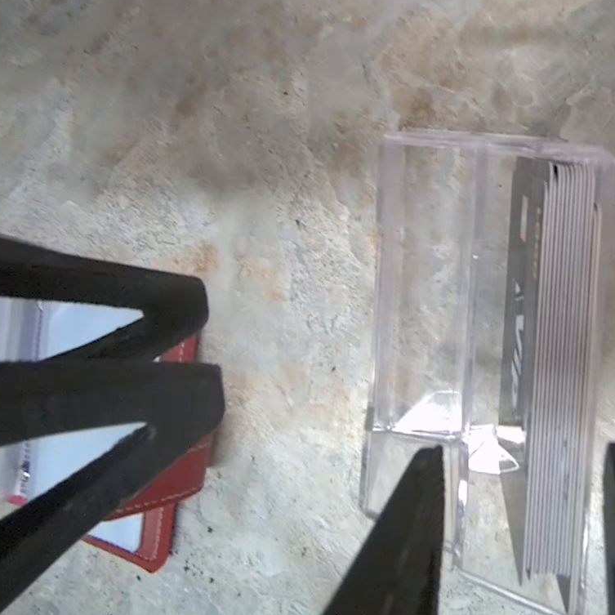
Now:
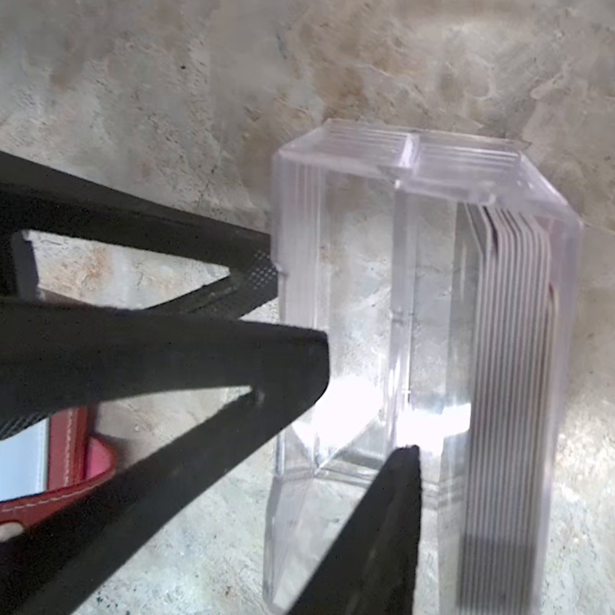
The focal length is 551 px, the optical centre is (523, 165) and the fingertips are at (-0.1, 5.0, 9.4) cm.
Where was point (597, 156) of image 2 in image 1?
out of view
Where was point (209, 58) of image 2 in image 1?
[307, 85]
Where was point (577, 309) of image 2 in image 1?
[608, 276]
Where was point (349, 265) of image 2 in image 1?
[418, 248]
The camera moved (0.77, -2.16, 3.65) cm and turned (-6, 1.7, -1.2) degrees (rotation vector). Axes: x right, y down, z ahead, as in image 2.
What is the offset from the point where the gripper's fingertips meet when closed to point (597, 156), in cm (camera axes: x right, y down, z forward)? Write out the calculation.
Match in image 1: out of view, so can't triangulate
Estimated depth ≈ 14.9 cm
Right of the camera = (x − centre x) × depth / focal length = (597 − 523) × 14.9 / 551 = 2.0 cm
Down from the camera = (y − centre y) × depth / focal length = (156 − 165) × 14.9 / 551 = -0.2 cm
Offset = (right, down, depth) − fingertips = (2.0, -0.2, 14.9) − (-0.1, 5.0, 9.4) = (2.1, -5.2, 5.5) cm
Between the fingers? no
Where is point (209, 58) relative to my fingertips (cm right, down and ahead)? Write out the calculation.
Match in image 1: (307, 85)
Lens distortion: small
Corrected for the turn = (307, 85) rotated by (6, -1.7, 1.2) degrees = (285, 19)
Shift in x = 285 − 209 = 76 px
Pixels from centre = 285 − 523 = -238 px
Depth = (focal length × move right − pixels from centre × move ahead) / shift = (551 × 0.77 − (-238) × 3.65) / 76 = (424.27 − (-868.7)) / 76 = 1292.97 / 76 = 17.0 cm
Right of the camera ≈ -9.7 cm
Down from the camera ≈ -3.1 cm
Offset = (right, down, depth) − fingertips = (-9.7, -3.1, 17.0) − (-0.1, 5.0, 9.4) = (-9.6, -8.1, 7.6) cm
Between the fingers? no
